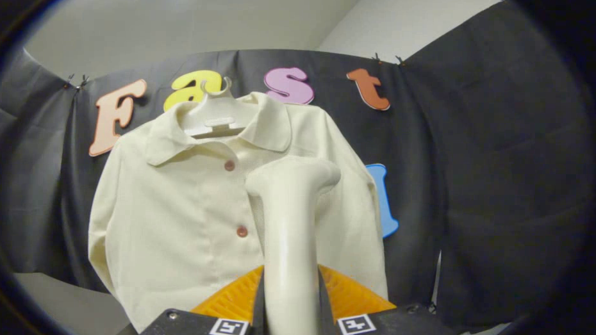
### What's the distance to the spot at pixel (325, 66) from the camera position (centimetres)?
88.7 centimetres.

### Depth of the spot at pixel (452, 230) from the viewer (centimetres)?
65.6 centimetres.

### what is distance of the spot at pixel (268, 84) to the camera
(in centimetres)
76.9 centimetres.

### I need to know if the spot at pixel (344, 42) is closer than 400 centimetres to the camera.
Yes.

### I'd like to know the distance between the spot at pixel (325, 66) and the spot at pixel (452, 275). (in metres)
1.238 metres.

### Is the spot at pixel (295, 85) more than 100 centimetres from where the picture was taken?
No.

